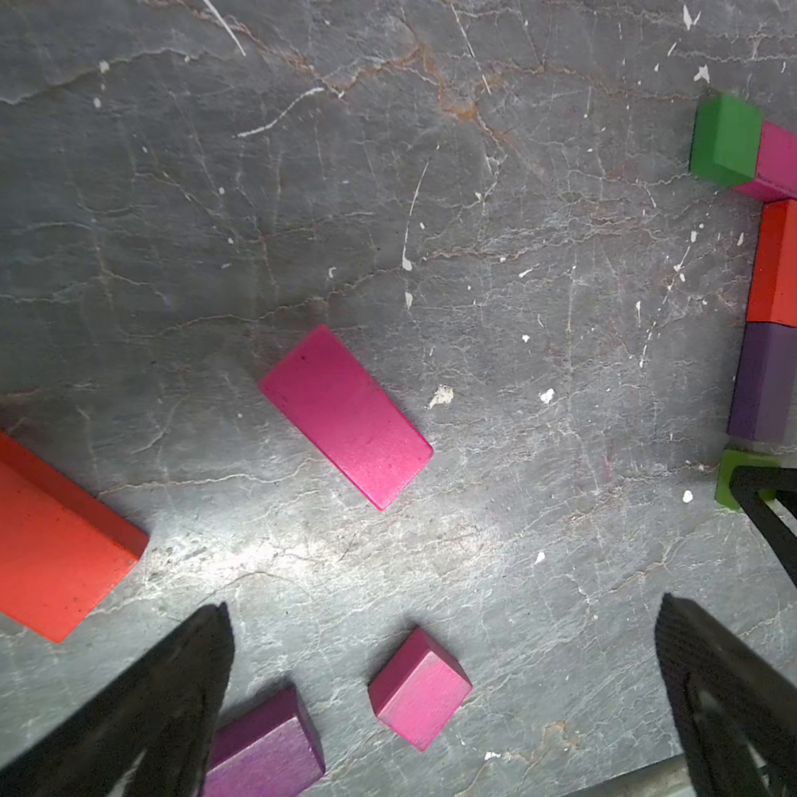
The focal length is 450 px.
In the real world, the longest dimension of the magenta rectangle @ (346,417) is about 60 mm.
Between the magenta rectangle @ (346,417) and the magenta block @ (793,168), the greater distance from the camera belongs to the magenta block.
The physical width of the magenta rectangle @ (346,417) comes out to 28 mm.
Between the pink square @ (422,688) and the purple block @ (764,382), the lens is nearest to the pink square.
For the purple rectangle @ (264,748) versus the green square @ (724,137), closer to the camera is the purple rectangle.
